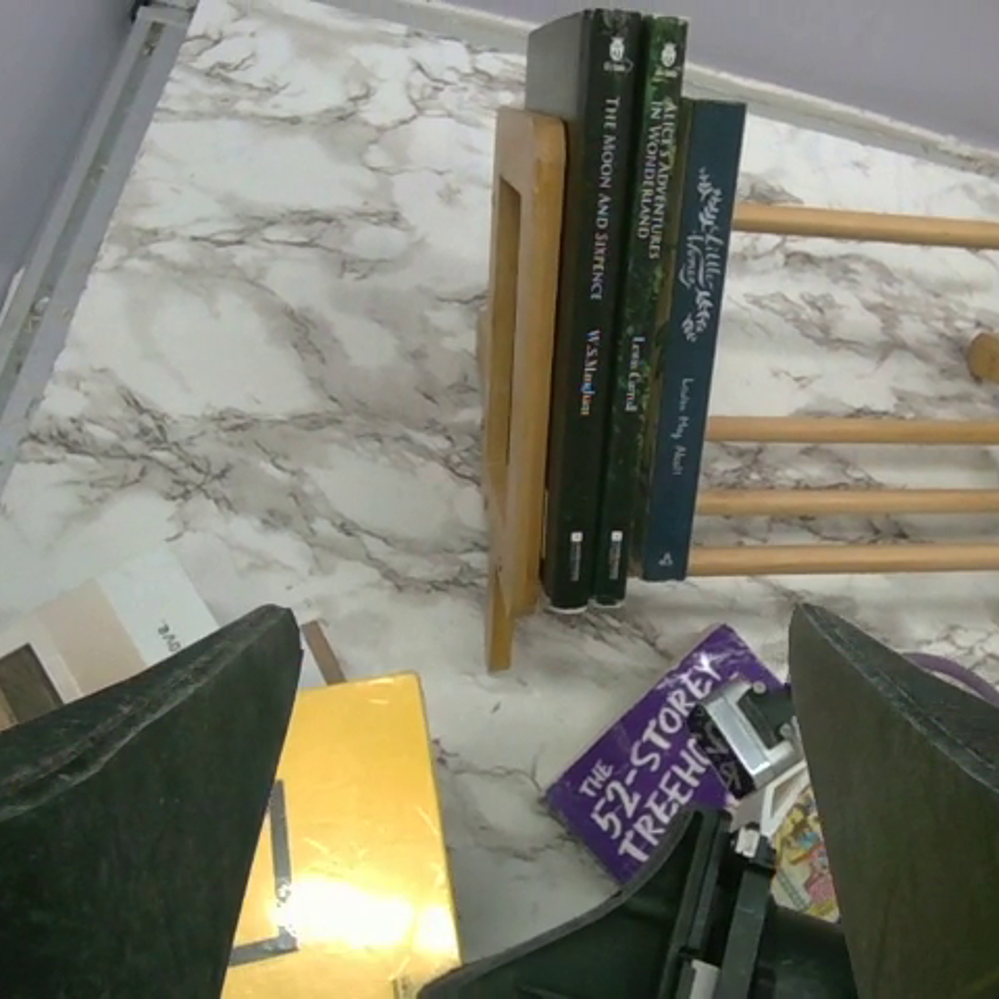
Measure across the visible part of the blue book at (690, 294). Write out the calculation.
True span ≈ 19.1 cm
Opposite edges: (656, 578), (714, 103)
Span in pixels = √((714 - 656)² + (578 - 103)²) = 479 px
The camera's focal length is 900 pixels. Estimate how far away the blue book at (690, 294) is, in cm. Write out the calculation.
Distance from the camera = focal length · true span / span in pixels = 900 · 19.1 / 479 = 35.9 cm
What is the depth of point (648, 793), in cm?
45.5
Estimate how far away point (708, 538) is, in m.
0.539
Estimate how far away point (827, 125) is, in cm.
68.4
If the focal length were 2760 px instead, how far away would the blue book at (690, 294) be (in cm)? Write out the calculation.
Distance from the camera = focal length · true span / span in pixels = 2760 · 19.1 / 479 = 110.1 cm
